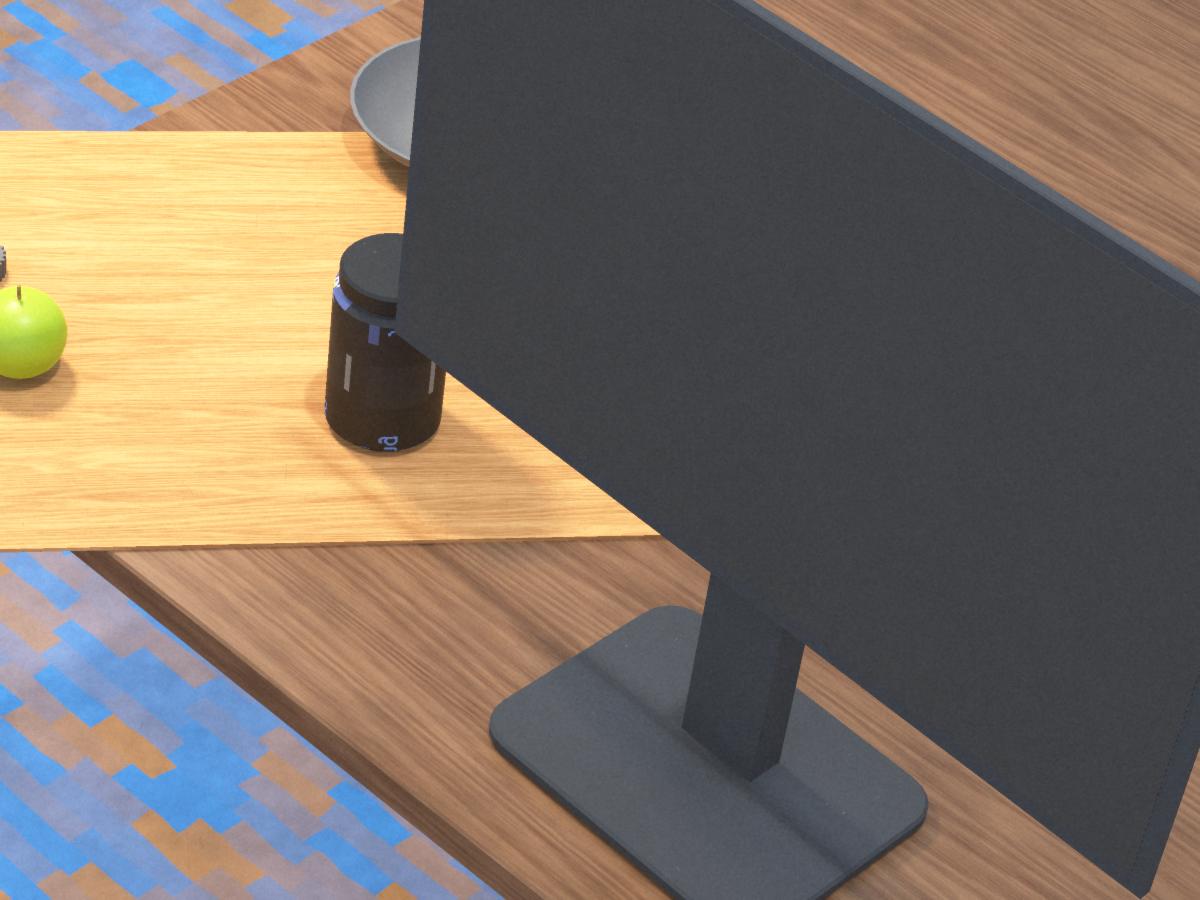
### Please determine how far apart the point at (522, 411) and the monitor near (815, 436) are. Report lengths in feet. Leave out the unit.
0.8

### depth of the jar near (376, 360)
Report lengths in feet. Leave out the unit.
6.3

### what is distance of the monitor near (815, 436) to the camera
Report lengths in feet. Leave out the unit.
5.2

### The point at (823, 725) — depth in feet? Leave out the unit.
6.0

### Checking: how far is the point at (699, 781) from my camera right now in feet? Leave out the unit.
5.8

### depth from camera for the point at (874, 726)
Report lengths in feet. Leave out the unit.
6.0

